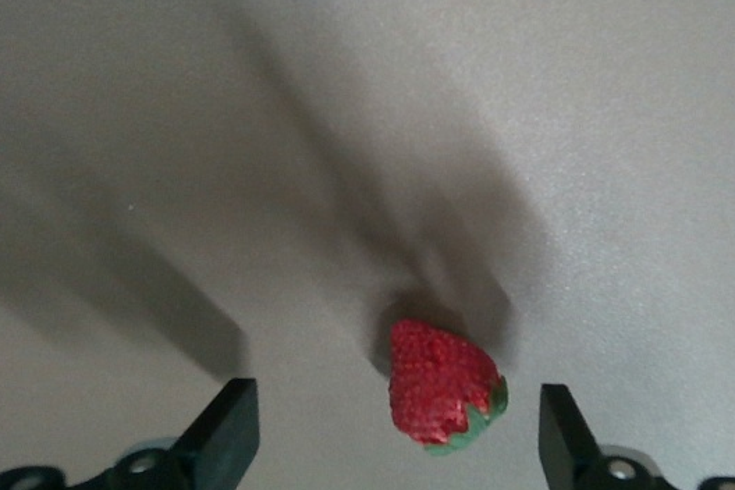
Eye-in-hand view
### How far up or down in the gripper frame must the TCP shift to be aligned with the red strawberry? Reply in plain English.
0.7 inches up in the wrist view.

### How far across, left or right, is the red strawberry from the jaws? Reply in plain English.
0.6 inches right or so.

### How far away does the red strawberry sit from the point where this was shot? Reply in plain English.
It's roughly 5.5 inches from the lens.

